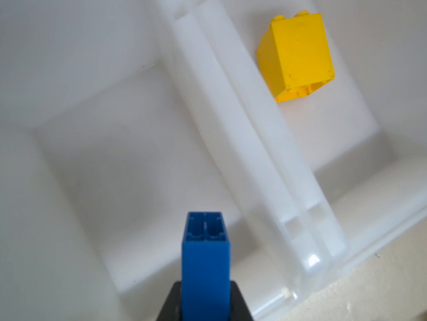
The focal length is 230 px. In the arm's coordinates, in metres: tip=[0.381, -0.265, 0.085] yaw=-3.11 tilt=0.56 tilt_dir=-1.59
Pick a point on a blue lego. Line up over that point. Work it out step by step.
Blue lego: at (205, 250)
Going straight down, the gripper lands at: (206, 297)
Gap right in the image: about -0.001 m
Gap up in the image: about 0.024 m
Image right, in the arm's axes = (cos(yaw), sin(yaw)) = (cos(-3.11), sin(-3.11)) = (-1.000, -0.032)
Image up, in the arm's axes = (-sin(yaw), cos(yaw)) = (0.032, -1.000)
Move = gap right * image right + gap up * image up = -0.001 * (-1.000, -0.032) + 0.024 * (0.032, -1.000) = (0.002, -0.024) m
Goal = tip + move = (0.381, -0.265) + (0.002, -0.024) = (0.383, -0.289) m
Distance to move = sqrt(0.002^2 + (-0.024)^2) = 0.024 m
Lined up before the move (within 0.02 m)? 0.024 >= 0.02, so no
